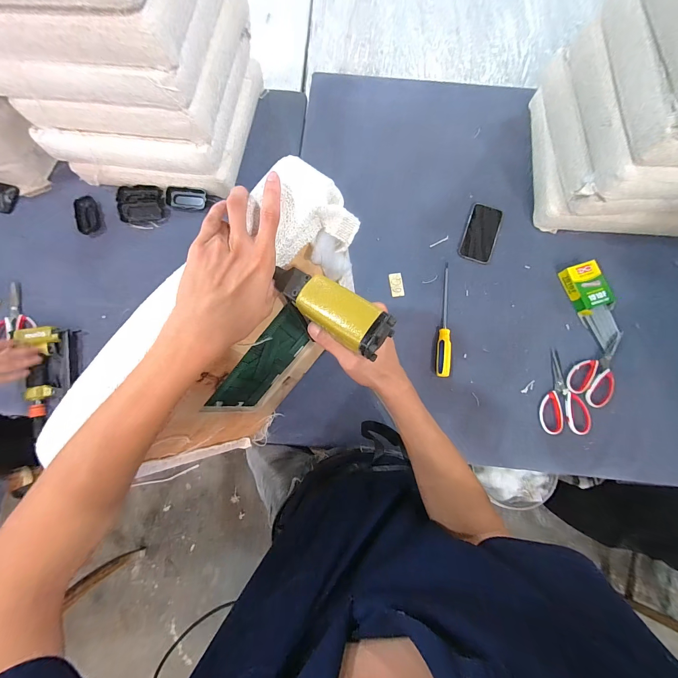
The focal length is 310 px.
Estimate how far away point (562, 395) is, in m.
0.717
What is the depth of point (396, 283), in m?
0.784
